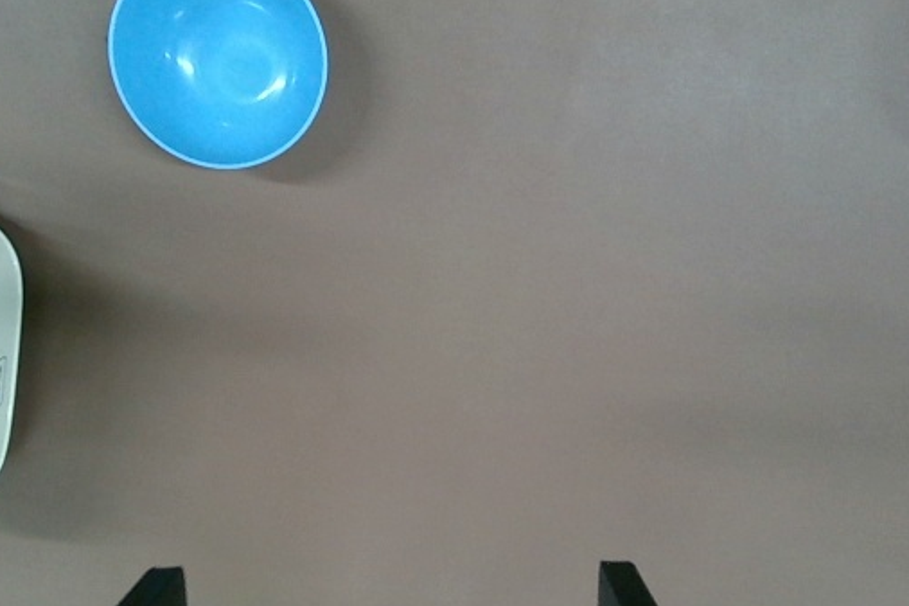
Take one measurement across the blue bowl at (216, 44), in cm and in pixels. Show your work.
Physical size ≈ 13.4 cm
Opposite edges: (108, 54), (326, 54)
Size in the image = 326 − 108 = 218 px
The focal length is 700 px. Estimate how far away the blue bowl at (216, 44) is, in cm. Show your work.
Depth = focal length × physical size ÷ size in the image = 700 × 13.4 ÷ 218 = 43.0 cm
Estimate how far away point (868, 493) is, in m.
0.608
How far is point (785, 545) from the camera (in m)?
0.619
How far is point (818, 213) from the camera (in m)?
0.534
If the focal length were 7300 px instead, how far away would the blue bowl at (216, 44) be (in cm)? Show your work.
Depth = focal length × physical size ÷ size in the image = 7300 × 13.4 ÷ 218 = 448.7 cm
